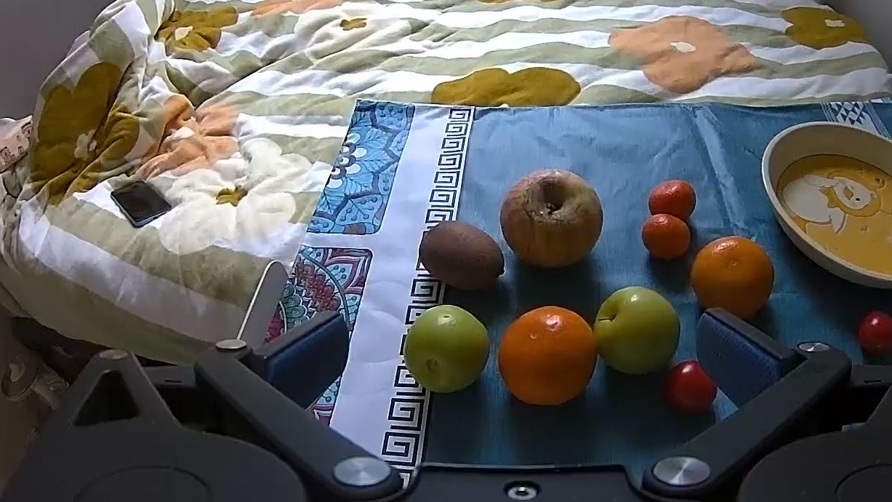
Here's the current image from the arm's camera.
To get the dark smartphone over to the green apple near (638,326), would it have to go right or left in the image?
right
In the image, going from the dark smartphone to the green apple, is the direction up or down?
down
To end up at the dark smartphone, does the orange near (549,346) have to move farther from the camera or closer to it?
farther
